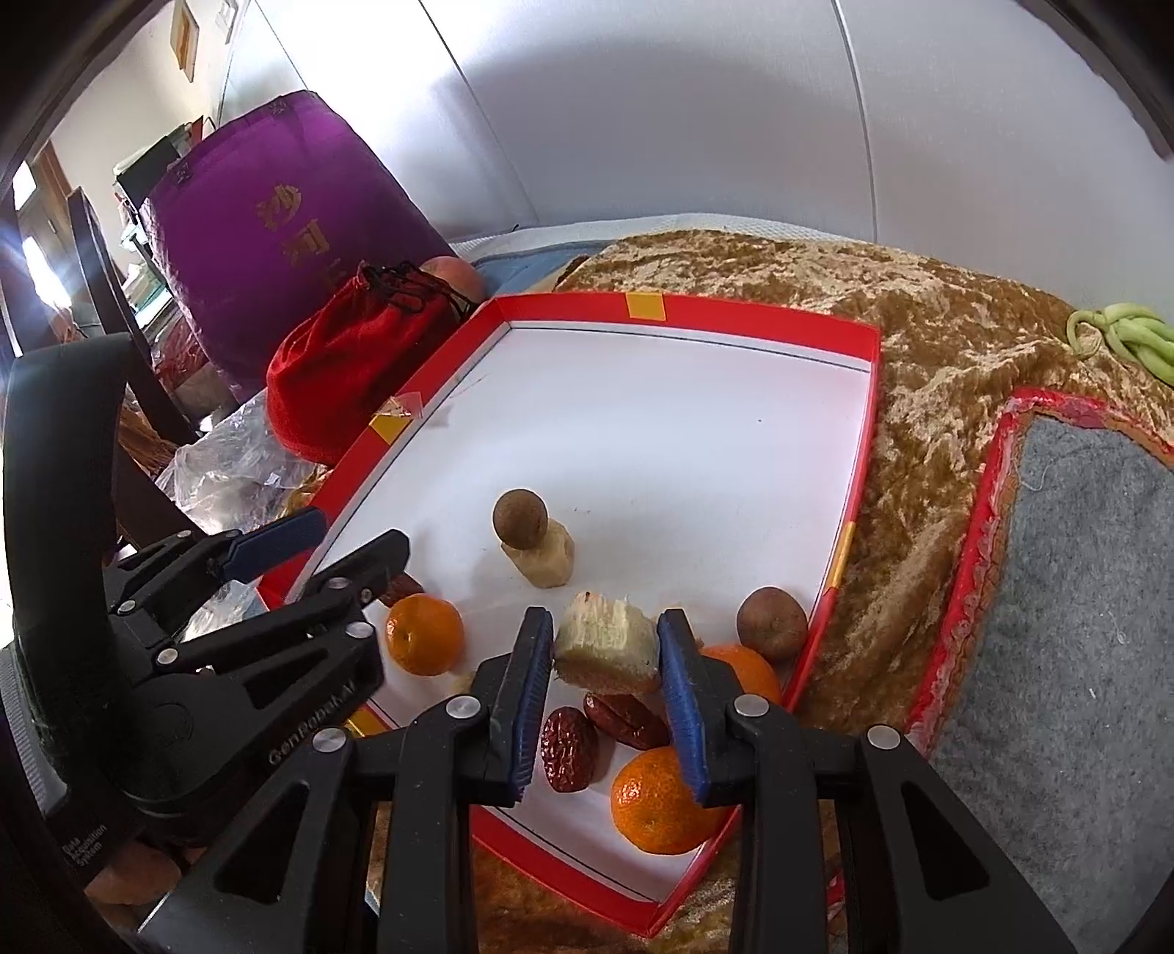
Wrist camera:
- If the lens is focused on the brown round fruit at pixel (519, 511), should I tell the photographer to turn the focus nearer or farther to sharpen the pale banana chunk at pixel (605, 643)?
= nearer
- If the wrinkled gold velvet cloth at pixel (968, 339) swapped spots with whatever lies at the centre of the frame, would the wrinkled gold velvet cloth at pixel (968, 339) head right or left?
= left
